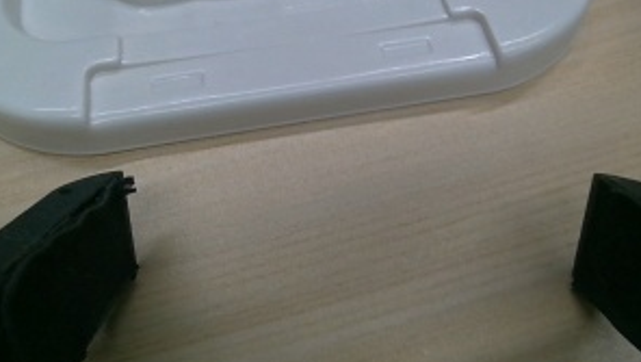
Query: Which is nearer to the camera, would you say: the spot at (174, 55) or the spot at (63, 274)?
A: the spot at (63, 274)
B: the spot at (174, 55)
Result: A
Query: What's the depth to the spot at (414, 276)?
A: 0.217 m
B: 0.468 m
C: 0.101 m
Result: C
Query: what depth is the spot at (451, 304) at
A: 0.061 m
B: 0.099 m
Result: B
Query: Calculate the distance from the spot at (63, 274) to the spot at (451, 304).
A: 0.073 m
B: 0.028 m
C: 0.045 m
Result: A
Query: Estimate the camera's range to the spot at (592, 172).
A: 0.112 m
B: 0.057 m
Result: A
